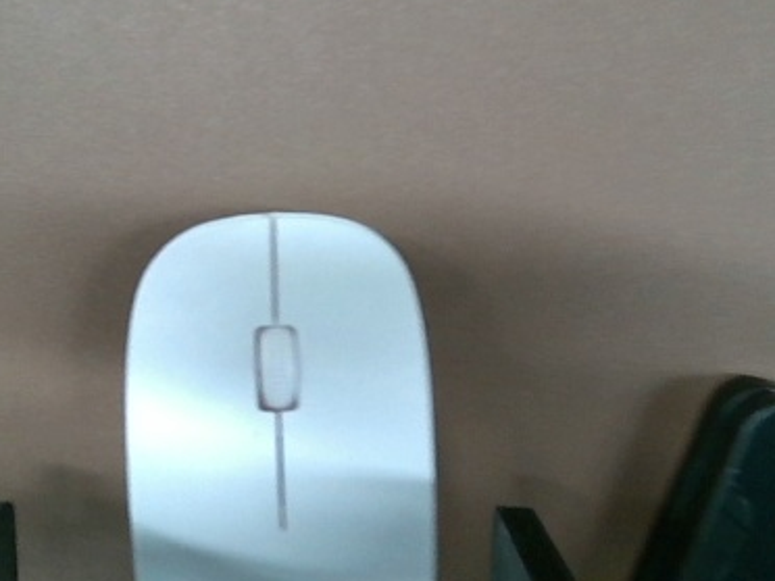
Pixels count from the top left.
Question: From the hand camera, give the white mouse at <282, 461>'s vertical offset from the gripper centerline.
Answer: up: 0.6 inches

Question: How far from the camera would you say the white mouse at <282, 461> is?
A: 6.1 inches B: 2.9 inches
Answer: A

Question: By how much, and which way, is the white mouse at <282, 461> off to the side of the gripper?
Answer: right: 0.2 inches

